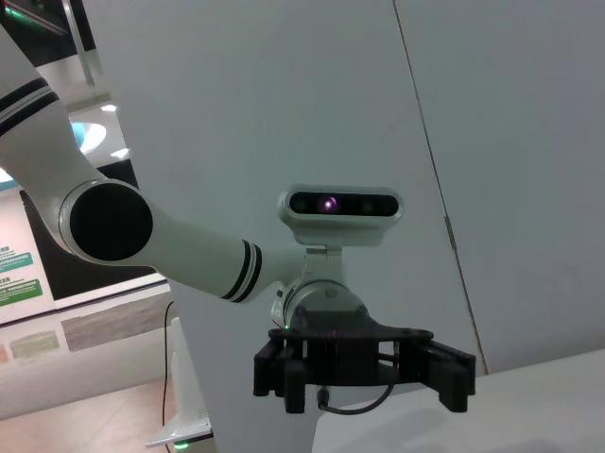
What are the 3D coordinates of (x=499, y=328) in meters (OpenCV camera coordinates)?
(0.240, 0.127, 0.725)

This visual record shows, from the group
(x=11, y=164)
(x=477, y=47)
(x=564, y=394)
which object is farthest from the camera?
(x=477, y=47)

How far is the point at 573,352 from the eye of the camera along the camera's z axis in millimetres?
715

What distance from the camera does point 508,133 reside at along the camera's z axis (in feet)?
2.274

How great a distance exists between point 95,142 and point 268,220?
12.912 ft

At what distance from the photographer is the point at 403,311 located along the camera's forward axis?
2.433 feet

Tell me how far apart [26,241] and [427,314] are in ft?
15.580

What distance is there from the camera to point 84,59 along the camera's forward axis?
382.1 cm

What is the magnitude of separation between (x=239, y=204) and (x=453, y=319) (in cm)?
31.3

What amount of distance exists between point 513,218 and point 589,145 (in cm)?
11.9

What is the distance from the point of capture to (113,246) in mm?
405

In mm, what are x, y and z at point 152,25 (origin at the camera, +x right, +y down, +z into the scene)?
(-200, -260, 741)

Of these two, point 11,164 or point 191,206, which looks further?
point 191,206

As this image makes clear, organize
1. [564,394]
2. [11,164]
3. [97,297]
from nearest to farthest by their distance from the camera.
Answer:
[11,164] → [564,394] → [97,297]

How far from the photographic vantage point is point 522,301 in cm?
71.7

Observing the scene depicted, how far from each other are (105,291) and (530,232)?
14.625ft

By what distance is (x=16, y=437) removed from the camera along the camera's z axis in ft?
10.457

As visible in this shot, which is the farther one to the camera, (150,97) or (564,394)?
(150,97)

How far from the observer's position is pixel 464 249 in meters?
0.719

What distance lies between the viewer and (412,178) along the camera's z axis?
2.348 ft

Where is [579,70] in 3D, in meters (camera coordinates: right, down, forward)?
(0.316, -0.184, 0.673)

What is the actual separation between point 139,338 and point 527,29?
4.014m
